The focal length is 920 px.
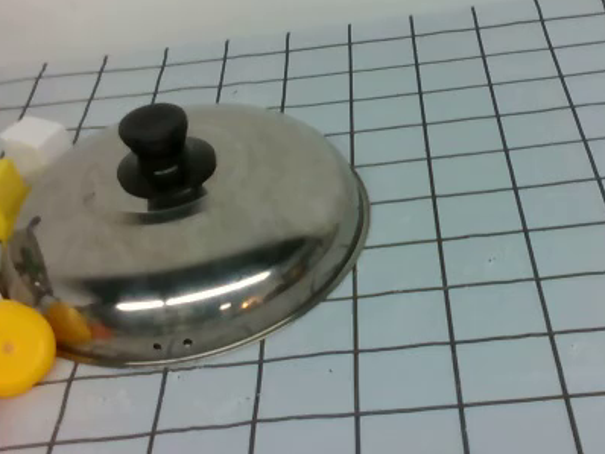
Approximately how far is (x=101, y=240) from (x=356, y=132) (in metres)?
0.206

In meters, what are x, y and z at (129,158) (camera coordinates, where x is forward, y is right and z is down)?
(0.532, -0.097, -0.039)

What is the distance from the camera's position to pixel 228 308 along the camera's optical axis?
47.3 centimetres

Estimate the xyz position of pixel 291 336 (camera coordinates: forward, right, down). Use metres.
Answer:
(0.485, -0.006, 0.058)

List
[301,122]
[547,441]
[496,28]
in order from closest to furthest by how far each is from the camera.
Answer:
[547,441] < [301,122] < [496,28]

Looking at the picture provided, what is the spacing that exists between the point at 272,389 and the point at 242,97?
284 millimetres

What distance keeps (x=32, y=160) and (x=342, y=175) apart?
8.17 inches

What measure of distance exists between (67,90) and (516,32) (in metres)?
0.344

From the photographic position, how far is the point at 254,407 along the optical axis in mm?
451

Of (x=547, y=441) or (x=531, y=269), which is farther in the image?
(x=531, y=269)

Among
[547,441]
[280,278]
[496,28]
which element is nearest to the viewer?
[547,441]

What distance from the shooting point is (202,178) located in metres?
0.513

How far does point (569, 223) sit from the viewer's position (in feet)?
1.723

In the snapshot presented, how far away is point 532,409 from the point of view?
426 millimetres

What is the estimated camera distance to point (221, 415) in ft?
1.480

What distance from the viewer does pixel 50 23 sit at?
0.754 metres

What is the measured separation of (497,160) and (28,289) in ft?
0.953

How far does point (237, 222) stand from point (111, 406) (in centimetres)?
11.3

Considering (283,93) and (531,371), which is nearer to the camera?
(531,371)

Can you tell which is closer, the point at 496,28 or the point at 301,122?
the point at 301,122

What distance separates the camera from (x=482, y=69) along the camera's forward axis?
0.667 metres

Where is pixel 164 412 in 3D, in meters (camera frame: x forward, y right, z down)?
(0.458, -0.067, 0.091)

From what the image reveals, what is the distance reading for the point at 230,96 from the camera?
0.685 metres
